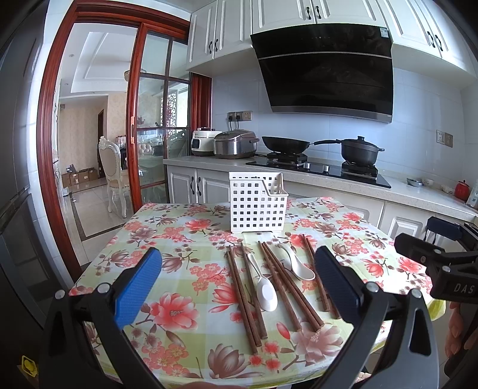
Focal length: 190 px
### Does the basket at 257,195 measure less than 8 inches from side to side?
1: No
2: Yes
2: Yes

### For this photo, is the basket at 257,195 or the white spoon at 264,289 closer to the camera?
1: the basket
2: the white spoon
2: the white spoon

